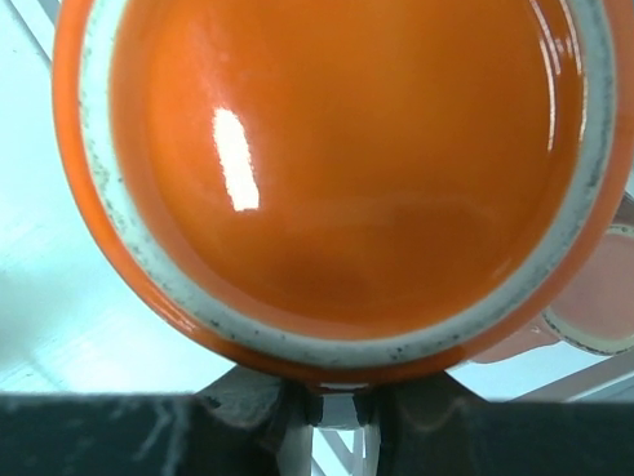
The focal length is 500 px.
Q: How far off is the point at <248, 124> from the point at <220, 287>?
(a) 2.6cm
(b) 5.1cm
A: a
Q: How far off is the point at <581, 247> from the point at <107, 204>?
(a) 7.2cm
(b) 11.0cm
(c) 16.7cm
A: a
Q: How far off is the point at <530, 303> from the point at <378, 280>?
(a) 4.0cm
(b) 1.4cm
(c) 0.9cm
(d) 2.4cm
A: d
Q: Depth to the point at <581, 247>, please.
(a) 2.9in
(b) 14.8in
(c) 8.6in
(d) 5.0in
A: a
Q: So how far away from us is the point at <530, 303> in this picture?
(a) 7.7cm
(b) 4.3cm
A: a
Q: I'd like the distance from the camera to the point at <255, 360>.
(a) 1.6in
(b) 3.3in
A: b
